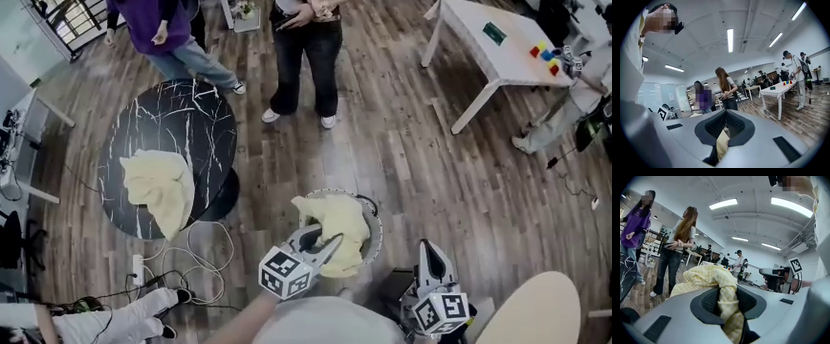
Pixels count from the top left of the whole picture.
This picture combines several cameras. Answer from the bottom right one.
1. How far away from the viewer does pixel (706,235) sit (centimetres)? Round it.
399
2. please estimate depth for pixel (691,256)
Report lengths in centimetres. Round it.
464
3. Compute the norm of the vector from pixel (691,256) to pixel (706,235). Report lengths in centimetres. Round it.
241
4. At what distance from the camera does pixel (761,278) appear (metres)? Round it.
4.45
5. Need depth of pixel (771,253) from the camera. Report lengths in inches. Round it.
168
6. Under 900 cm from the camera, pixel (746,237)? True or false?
true
